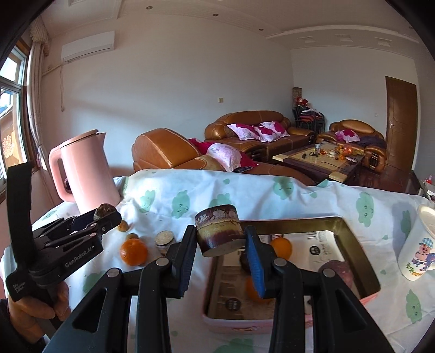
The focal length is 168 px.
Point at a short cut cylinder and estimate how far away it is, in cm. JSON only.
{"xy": [219, 229], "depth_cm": 10.5}
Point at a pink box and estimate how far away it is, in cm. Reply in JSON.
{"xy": [354, 239], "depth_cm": 16.8}
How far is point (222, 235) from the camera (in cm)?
10.3
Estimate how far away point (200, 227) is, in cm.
11.1
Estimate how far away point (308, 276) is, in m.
0.067
